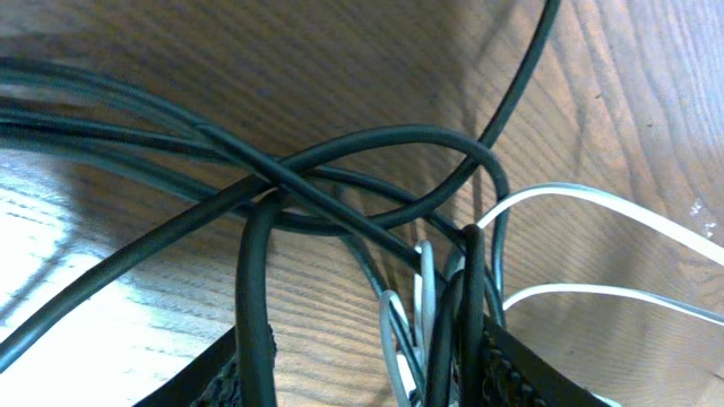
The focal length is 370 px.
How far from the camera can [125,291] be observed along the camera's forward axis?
3.79 inches

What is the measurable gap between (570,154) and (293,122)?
144 millimetres

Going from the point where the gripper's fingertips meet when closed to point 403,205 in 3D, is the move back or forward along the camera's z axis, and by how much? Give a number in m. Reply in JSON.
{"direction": "forward", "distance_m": 0.030}

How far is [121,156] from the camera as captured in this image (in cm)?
8.4

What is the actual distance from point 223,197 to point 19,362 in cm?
6.3

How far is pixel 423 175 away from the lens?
0.136 metres

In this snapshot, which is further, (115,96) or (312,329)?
(312,329)

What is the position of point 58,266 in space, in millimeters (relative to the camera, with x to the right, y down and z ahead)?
(-73, 15, 87)

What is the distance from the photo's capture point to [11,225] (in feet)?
0.261

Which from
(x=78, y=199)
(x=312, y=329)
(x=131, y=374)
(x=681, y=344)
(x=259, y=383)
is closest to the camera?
(x=259, y=383)

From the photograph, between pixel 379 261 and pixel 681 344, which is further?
pixel 681 344

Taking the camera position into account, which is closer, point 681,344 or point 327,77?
point 327,77

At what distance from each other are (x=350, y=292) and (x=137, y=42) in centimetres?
9.9

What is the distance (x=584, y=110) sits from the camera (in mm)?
175

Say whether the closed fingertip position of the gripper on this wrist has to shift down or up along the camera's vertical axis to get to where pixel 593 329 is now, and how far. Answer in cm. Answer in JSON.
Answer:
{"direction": "down", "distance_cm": 6.1}

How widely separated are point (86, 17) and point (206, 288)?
72 millimetres

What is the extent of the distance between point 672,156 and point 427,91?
22.3 cm

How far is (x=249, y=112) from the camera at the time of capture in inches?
3.83

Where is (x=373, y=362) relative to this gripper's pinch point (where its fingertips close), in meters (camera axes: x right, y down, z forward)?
(0.005, 0.034, 0.062)

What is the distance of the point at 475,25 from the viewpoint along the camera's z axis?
0.125 meters

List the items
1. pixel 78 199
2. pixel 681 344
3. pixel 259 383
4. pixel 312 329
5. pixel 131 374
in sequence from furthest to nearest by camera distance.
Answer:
1. pixel 681 344
2. pixel 312 329
3. pixel 131 374
4. pixel 78 199
5. pixel 259 383

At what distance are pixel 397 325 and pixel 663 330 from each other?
38.5 cm

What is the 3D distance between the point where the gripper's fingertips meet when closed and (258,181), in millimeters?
48

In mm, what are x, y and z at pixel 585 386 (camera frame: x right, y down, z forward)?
(187, 154, 308)

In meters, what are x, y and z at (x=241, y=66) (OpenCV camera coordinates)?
(-0.031, -0.035, 0.093)

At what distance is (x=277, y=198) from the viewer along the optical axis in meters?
0.093

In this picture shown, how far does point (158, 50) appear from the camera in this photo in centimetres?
8.3
